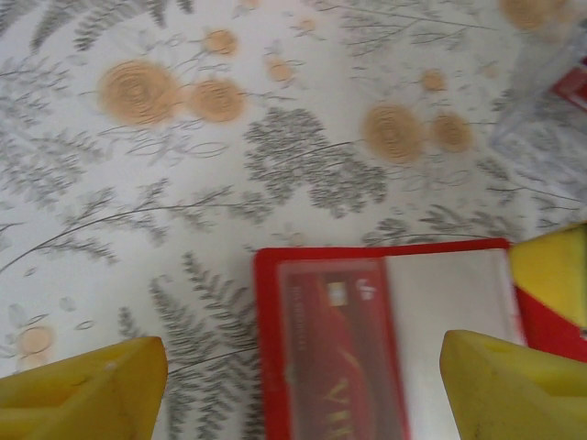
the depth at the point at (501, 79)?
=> around 25.2cm
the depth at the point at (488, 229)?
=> around 21.6cm
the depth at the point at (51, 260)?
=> around 16.1cm
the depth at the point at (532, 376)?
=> around 6.9cm
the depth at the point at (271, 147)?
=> around 20.0cm
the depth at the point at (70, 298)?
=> around 15.9cm
